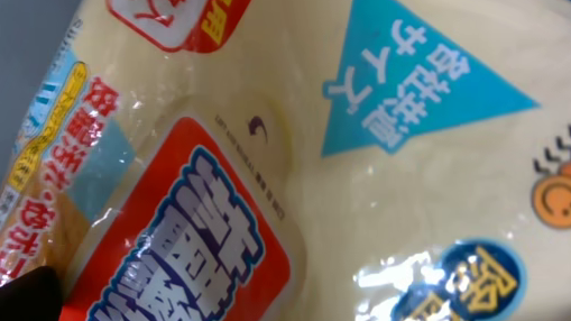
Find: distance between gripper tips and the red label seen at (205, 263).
About 0.014 metres straight-line.

